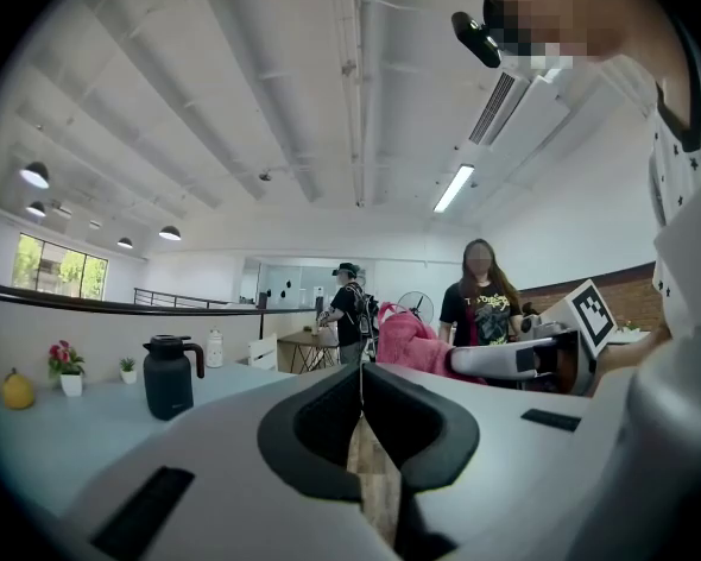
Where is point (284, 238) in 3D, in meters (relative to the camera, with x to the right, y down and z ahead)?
(-1.563, -0.993, 4.056)

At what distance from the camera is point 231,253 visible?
4112 mm

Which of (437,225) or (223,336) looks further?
(437,225)

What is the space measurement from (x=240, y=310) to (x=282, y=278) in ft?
14.092

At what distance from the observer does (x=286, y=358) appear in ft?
5.355

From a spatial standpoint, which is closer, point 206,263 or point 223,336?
point 223,336

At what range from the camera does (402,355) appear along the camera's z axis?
0.471 ft

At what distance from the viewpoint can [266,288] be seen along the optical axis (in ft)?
17.111

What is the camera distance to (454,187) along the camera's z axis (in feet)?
7.103

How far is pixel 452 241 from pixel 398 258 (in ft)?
4.404

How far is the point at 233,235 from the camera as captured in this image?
13.405ft

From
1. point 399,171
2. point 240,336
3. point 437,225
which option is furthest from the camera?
point 437,225

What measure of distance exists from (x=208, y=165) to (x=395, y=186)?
12.638ft

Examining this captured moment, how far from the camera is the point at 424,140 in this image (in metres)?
2.104

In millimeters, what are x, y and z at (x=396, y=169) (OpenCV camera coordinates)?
(797, -1966, 2796)

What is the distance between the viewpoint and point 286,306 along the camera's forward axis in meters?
5.126

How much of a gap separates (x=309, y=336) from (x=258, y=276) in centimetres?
379.7

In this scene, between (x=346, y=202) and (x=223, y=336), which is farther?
(x=346, y=202)

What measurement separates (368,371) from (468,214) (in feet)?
15.354

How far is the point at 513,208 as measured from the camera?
8.321 ft

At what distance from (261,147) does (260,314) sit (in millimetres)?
3007

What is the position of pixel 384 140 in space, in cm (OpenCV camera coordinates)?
(49.2, -209.3, 224.2)

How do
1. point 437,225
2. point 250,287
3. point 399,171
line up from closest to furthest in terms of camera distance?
point 399,171 < point 437,225 < point 250,287
